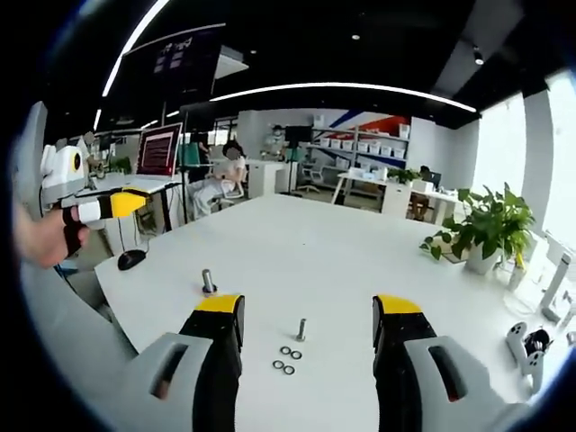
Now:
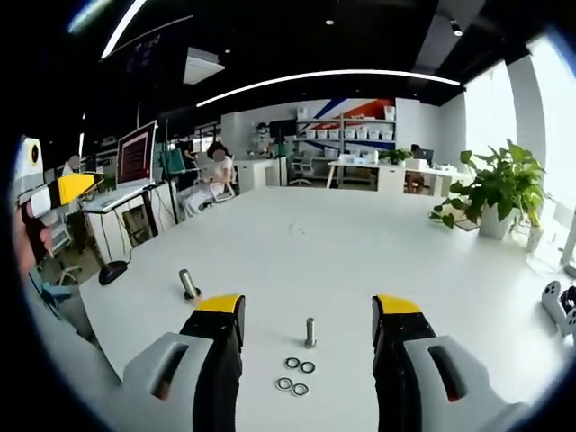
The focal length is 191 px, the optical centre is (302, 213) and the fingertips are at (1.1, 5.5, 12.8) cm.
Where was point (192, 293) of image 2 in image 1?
[210, 289]
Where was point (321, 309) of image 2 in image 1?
[315, 311]
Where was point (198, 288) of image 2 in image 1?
[215, 285]
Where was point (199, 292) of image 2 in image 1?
[215, 288]
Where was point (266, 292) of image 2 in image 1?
[268, 291]
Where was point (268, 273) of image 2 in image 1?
[272, 277]
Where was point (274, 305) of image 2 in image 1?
[275, 304]
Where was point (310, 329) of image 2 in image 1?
[302, 327]
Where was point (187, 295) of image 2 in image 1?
[205, 290]
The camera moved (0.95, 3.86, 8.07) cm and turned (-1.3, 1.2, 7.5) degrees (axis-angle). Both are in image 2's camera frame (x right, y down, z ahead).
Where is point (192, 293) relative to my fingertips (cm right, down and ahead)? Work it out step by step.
Match in image 1: (210, 289)
Lens distortion: too large to triangulate
Estimated depth ≈ 26.3 cm
Right of the camera ≈ -18.9 cm
Down from the camera ≈ 13.8 cm
Offset = (right, down, depth) − fingertips = (-18.9, 13.8, 26.3) − (1.1, 5.5, 12.8) = (-20.0, 8.3, 13.5) cm
Between the fingers? no
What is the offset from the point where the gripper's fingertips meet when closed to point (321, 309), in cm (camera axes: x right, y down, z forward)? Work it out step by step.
Match in image 1: (315, 311)
Lens distortion: small
With the camera's turn undone = (315, 311) rotated by (1.3, -1.2, -7.5) degrees = (323, 303)
Disparity in y = 303 − 309 = -6 px, too small to triangulate
Estimated depth ≈ 27.1 cm
Right of the camera ≈ 2.9 cm
Down from the camera ≈ 15.1 cm
Offset = (right, down, depth) − fingertips = (2.9, 15.1, 27.1) − (1.1, 5.5, 12.8) = (1.8, 9.6, 14.3) cm
Between the fingers? no
